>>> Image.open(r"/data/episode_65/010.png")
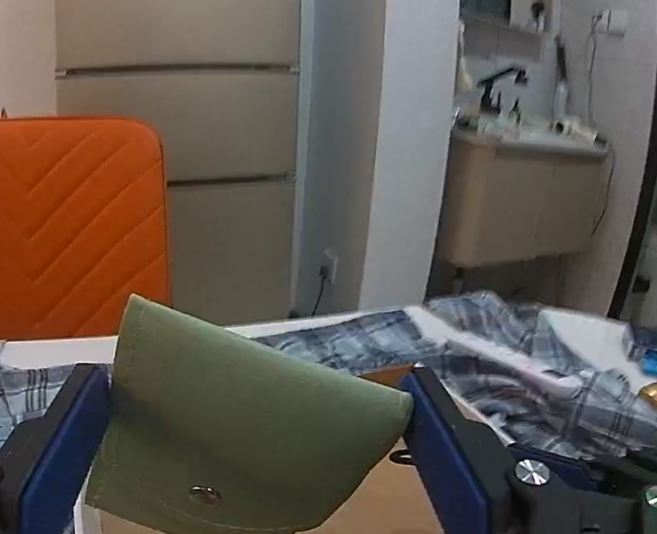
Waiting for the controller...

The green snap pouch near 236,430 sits 11.0cm from the camera.
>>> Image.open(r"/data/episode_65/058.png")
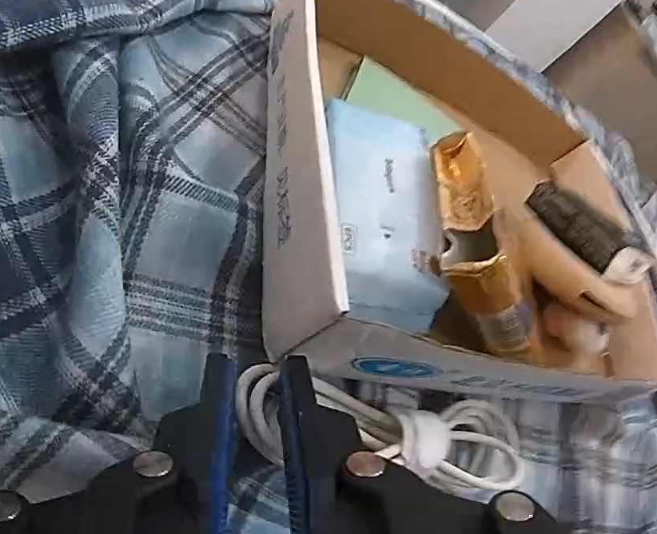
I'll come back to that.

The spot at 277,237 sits 14.5cm from the camera.
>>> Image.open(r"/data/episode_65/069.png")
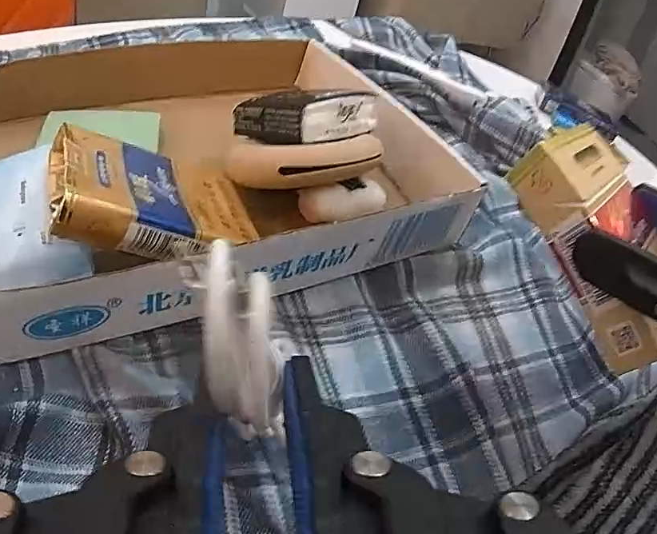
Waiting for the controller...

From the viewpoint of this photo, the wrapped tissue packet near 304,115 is 21.6cm away.
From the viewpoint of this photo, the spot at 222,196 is 21.3cm away.
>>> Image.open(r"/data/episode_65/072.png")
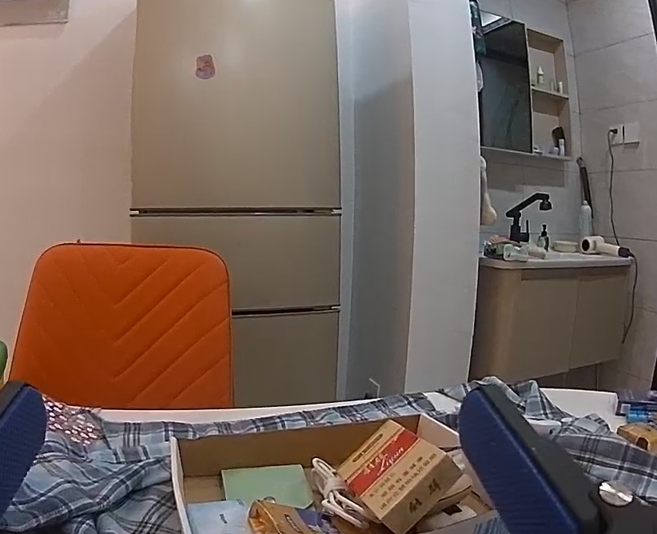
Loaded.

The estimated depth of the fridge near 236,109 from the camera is 112.9cm.
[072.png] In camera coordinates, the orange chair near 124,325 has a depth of 70.5cm.
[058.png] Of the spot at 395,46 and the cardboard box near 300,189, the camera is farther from the spot at 395,46.
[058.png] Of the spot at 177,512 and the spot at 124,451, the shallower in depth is the spot at 177,512.
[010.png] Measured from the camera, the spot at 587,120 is 187.1cm away.
